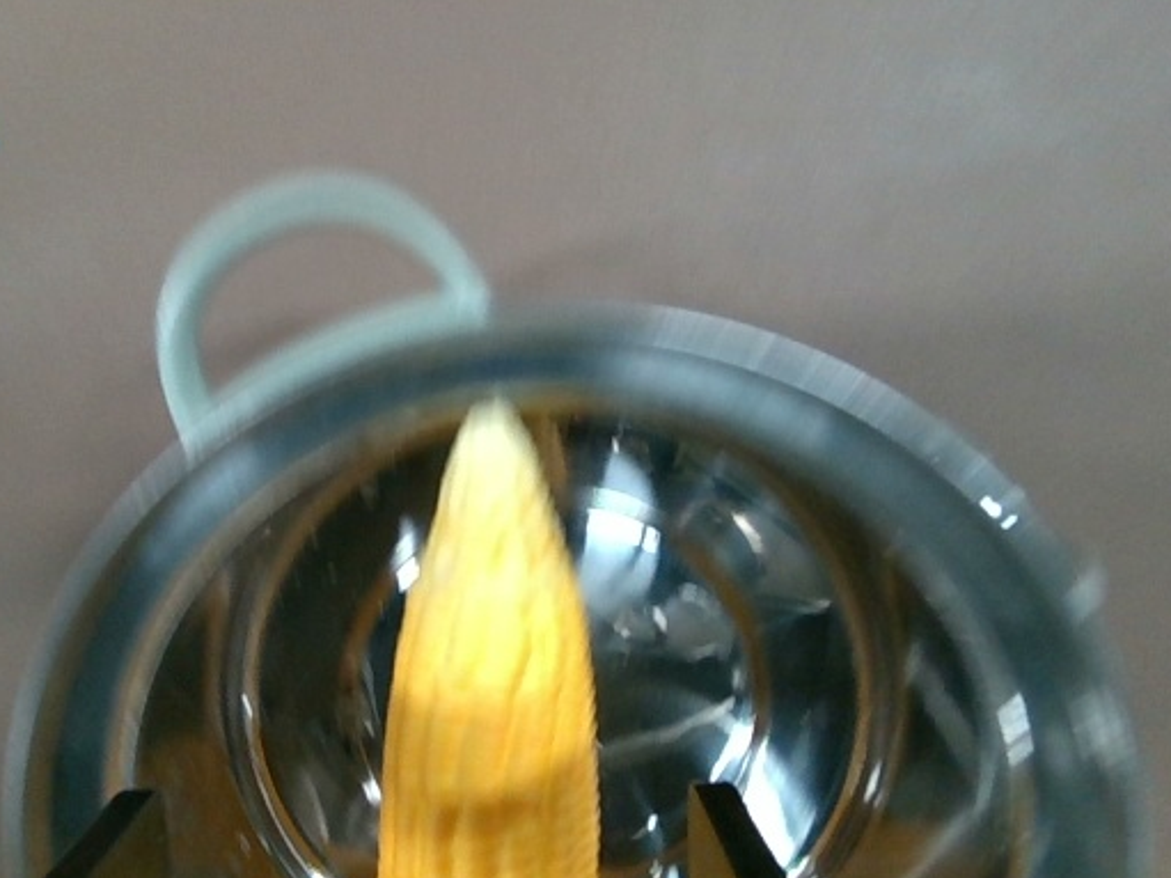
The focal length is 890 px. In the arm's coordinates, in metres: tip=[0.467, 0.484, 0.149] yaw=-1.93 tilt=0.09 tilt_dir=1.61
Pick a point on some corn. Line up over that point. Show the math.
Corn: at (489, 831)
Going straight down, the gripper lands at: (441, 764)
Error right in the image: about 0.009 m
Error up in the image: about -0.014 m
Image right, in the arm's axes = (cos(yaw), sin(yaw)) = (cos(-1.93), sin(-1.93)) = (-0.352, -0.936)
Image up, in the arm's axes = (-sin(yaw), cos(yaw)) = (0.936, -0.352)
Move = error right * image right + error up * image up = 0.009 * (-0.352, -0.936) + (-0.014) * (0.936, -0.352) = (-0.016, -0.003) m
New position = tip + move = (0.467, 0.484) + (-0.016, -0.003) = (0.451, 0.481) m
Length of the move = sqrt((-0.016)^2 + (-0.003)^2) = 0.016 m
Lined up before moving (within 0.02 m)? 0.016 < 0.02, so yes
